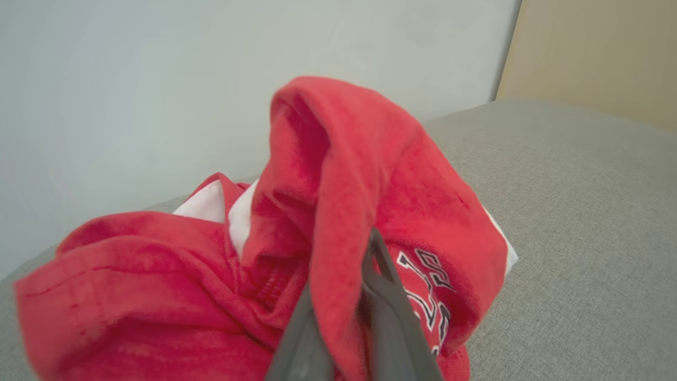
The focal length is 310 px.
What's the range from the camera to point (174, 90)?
Roughly 16.1 in.
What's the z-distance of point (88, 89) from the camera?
Estimated at 13.9 in.
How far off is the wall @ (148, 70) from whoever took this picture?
The wall @ (148, 70) sits about 15.1 in away.
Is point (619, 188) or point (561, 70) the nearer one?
Going with point (619, 188).
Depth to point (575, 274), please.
It's 8.2 in away.
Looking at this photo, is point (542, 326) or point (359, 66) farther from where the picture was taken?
Point (359, 66) is the farther one.
